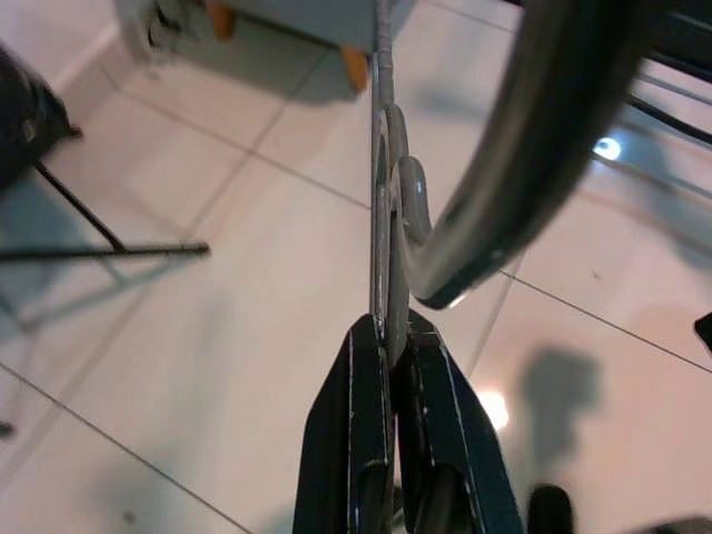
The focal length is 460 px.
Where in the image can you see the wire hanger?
(388,210)

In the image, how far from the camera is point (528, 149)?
0.200 ft

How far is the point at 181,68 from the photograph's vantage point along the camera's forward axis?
998 millimetres

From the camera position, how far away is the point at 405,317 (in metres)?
0.088

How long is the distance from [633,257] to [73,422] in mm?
1068

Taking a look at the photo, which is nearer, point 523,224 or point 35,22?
point 523,224

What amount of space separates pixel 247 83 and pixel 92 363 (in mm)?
641

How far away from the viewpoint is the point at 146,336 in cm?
81.9

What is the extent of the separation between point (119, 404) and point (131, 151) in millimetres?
488

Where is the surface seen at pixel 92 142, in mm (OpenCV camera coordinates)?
(-541, -255, 914)

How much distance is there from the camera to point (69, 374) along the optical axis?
31.62 inches

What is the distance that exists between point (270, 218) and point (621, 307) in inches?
26.19

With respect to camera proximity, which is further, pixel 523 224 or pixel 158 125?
pixel 158 125

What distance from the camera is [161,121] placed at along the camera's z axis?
0.942 meters

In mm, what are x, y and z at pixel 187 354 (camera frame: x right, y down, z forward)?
(-309, 152, 812)

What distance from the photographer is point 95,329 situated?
82.1cm

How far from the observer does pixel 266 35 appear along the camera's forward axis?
3.456 feet
